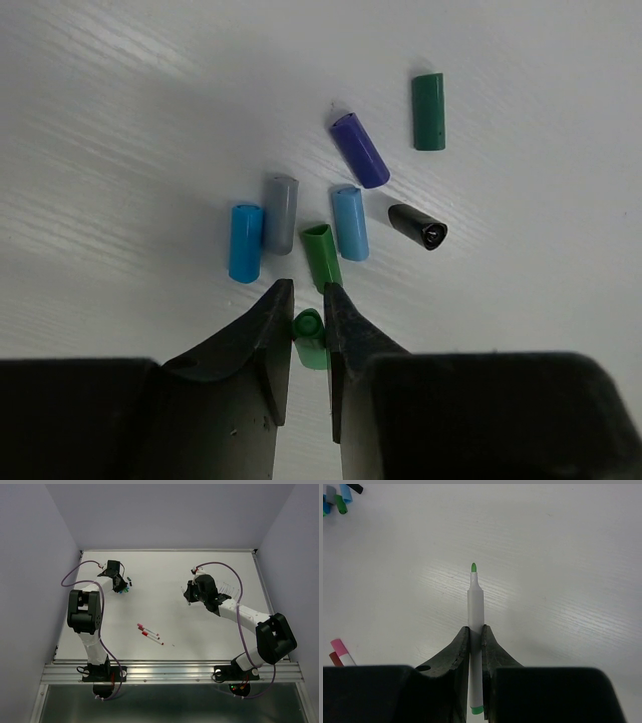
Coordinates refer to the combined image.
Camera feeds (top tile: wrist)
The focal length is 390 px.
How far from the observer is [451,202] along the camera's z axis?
184 mm

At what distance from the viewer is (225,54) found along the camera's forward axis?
0.452ft

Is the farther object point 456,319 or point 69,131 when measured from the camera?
point 456,319

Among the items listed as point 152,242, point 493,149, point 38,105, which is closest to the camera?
point 38,105

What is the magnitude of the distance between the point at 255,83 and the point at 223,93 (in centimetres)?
1.2

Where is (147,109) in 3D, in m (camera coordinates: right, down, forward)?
(-0.062, -0.048, 0.137)

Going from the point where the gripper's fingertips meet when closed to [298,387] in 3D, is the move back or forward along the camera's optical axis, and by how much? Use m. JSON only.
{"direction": "forward", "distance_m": 0.045}

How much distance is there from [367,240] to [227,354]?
103 mm

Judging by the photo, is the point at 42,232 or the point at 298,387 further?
the point at 298,387

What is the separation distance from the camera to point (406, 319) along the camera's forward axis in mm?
199

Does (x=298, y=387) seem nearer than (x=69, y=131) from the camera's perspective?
No

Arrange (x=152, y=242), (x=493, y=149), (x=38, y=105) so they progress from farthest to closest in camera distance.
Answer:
(x=493, y=149) > (x=152, y=242) > (x=38, y=105)

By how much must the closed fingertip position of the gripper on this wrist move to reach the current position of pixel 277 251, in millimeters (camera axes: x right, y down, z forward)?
(-13, -14, 11)

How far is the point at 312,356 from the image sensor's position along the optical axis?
14.9 centimetres

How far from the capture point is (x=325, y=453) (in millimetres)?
214

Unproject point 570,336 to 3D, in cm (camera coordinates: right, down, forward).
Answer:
(15.1, 5.6, 23.8)

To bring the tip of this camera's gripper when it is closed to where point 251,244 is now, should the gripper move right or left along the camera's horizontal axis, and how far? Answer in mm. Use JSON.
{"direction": "left", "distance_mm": 23}

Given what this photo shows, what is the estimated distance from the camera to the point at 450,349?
214mm

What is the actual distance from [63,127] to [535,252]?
0.220 m

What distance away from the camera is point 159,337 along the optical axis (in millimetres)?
165

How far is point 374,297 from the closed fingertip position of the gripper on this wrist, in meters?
0.051

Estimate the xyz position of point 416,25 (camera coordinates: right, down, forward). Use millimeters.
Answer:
(36, -87, 153)

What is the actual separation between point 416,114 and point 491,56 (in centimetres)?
4.2

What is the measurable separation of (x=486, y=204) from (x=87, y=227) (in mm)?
173

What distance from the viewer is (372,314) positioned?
0.344 feet

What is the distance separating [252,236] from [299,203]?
0.96 inches

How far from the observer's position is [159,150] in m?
0.142
